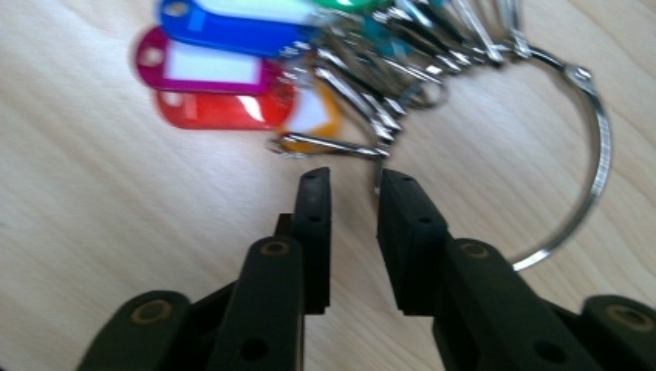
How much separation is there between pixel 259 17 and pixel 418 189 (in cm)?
7.1

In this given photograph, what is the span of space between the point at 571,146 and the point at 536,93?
1.00 inches

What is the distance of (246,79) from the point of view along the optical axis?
10.3cm

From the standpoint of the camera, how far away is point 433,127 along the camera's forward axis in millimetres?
118

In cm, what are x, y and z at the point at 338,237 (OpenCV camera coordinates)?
(0.4, 1.9, 12.7)

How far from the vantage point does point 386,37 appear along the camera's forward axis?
0.108 metres

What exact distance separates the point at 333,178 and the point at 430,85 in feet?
0.151

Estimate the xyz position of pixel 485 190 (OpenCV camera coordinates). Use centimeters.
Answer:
(5.9, 0.2, 12.6)

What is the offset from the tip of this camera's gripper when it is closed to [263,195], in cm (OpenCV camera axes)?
(-3.2, -0.5, 0.9)

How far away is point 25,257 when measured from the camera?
0.123 metres

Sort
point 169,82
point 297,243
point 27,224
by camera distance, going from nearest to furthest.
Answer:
1. point 297,243
2. point 169,82
3. point 27,224

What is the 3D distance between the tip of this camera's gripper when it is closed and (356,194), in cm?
1.2

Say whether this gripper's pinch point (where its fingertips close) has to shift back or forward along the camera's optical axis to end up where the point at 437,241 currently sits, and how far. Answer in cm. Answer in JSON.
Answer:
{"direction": "back", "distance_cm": 3.6}

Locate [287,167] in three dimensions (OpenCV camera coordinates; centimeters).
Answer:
(-1.4, -0.7, 11.9)

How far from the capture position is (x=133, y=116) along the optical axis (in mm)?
112

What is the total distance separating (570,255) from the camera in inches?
5.34

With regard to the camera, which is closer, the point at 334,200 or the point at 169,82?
the point at 169,82

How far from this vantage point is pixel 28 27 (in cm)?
10.3

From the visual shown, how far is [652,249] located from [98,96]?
0.218 m

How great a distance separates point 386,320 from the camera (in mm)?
139

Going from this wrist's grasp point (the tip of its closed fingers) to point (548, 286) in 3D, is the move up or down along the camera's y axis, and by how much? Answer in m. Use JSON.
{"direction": "down", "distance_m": 0.034}

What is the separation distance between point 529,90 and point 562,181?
0.038 m

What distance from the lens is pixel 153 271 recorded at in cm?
12.7

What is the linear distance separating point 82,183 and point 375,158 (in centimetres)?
10.3

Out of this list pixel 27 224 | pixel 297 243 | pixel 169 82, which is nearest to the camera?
pixel 297 243

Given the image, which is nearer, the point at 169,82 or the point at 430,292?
the point at 430,292
